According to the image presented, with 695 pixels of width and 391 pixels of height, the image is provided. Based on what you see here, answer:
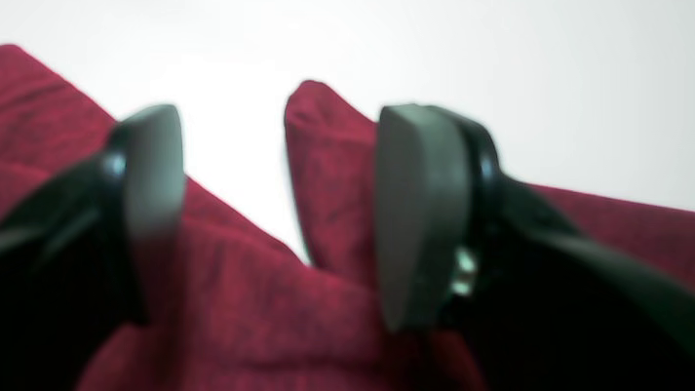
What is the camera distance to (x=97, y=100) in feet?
0.52

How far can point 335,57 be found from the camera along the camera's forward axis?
17.2 cm

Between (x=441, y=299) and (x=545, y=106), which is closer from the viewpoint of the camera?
(x=441, y=299)

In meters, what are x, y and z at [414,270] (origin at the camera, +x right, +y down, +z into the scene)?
(0.011, 0.012, 0.091)

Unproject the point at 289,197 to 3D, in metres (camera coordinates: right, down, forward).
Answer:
(-0.017, 0.001, 0.152)

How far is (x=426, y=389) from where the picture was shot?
13.4cm

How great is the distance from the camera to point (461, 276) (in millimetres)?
90

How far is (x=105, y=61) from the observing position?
16.2 centimetres

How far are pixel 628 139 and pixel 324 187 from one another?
0.10 meters

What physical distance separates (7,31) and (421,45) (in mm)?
138

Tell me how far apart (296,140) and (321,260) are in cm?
3.7

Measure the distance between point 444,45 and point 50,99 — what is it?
127 mm

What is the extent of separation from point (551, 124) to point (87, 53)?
5.89 inches

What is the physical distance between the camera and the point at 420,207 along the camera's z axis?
3.48 inches

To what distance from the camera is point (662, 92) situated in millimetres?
181

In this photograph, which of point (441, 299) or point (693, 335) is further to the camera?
point (441, 299)

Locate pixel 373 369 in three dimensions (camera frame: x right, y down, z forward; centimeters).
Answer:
(0.6, 4.2, 13.3)

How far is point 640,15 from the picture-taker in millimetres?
191

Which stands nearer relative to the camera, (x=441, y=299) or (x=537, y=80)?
(x=441, y=299)

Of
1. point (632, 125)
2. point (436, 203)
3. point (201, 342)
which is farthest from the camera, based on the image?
point (632, 125)

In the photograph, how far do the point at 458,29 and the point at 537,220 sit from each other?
0.370 ft

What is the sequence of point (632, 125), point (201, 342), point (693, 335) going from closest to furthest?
1. point (693, 335)
2. point (201, 342)
3. point (632, 125)

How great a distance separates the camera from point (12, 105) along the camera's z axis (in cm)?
15.1
